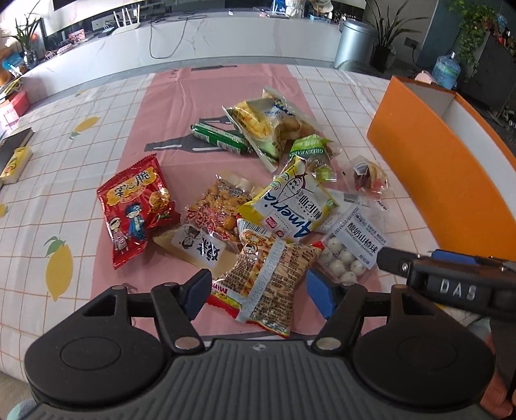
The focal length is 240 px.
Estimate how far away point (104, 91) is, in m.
0.395
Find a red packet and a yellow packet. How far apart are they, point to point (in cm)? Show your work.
Red packet: pixel (135, 199), depth ≈ 22.6 cm
Yellow packet: pixel (294, 203), depth ≈ 22.9 cm
Difference across the image ≈ 16.2 cm
Depth difference = 22.9 − 22.6 = 0.3 cm
Distance = √(difference across the image² + depth difference²) = √(16.2² + 0.3²) = 16.2 cm
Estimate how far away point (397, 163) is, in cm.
30.3
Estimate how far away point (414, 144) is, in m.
0.260
